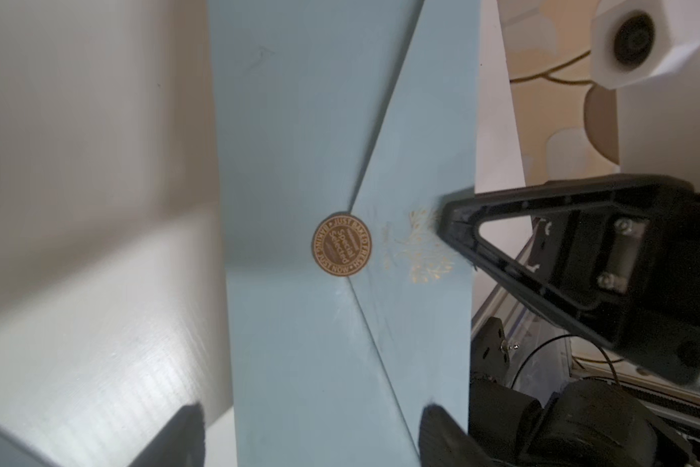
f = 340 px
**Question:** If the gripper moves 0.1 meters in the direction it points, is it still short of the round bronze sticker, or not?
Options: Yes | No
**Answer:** No

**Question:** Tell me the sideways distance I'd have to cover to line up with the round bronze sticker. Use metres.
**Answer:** 0.011 meters right.

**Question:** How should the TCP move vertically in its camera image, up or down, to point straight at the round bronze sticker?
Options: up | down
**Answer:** up

